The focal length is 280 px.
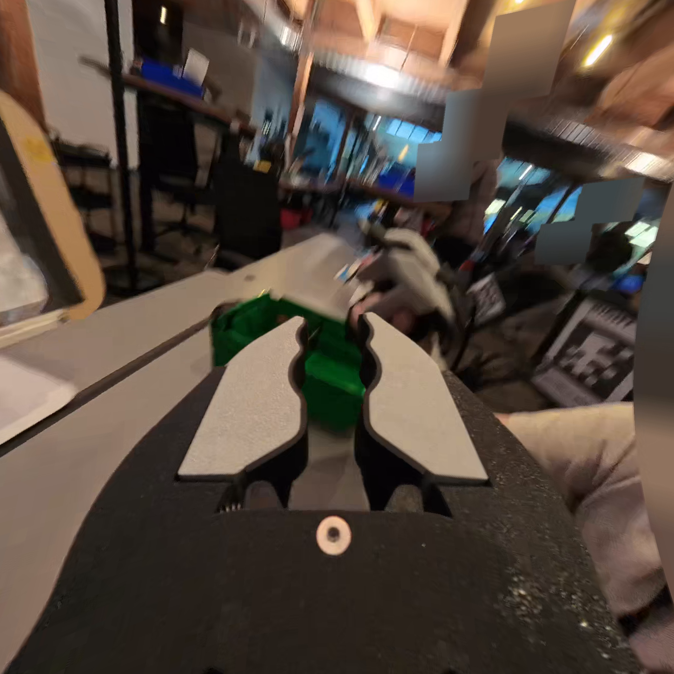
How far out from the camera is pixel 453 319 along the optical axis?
0.230m

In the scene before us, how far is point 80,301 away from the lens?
1.135 feet

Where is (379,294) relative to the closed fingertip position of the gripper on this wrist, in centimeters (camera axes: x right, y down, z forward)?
(4.0, -3.1, 11.5)

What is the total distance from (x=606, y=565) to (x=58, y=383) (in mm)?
716

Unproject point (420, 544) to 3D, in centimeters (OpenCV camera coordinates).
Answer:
(1.4, 3.5, 4.8)

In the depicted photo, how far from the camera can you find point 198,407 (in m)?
0.078

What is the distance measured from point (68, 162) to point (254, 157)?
12.133 feet

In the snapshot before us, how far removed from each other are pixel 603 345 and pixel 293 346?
862mm

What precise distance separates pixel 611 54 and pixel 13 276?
6276mm

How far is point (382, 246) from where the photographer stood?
18.1 centimetres

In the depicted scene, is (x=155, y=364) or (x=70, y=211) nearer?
(x=70, y=211)

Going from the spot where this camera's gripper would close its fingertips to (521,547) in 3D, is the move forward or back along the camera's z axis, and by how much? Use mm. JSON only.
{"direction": "back", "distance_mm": 92}

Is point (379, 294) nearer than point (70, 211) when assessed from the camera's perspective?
Yes

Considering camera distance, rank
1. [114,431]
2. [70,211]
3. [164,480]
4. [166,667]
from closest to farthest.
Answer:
[166,667] < [164,480] < [70,211] < [114,431]

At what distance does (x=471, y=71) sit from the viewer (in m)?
4.599

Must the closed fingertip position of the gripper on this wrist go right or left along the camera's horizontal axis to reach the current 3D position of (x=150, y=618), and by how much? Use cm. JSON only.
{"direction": "left", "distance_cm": 2.6}

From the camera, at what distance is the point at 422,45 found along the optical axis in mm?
4651

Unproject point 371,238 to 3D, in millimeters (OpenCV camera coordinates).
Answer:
(21, -61, 176)

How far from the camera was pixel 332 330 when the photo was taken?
62.7 cm

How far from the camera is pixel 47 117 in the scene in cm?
343.0

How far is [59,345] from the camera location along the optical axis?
18.01 inches

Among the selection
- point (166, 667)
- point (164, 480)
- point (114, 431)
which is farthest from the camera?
point (114, 431)

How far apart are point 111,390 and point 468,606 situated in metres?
0.518

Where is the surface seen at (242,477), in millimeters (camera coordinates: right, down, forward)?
(-21, 31, 62)

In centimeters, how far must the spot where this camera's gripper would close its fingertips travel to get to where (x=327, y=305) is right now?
86.0

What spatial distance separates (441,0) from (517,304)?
5768 millimetres

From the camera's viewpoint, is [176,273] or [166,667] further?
[176,273]
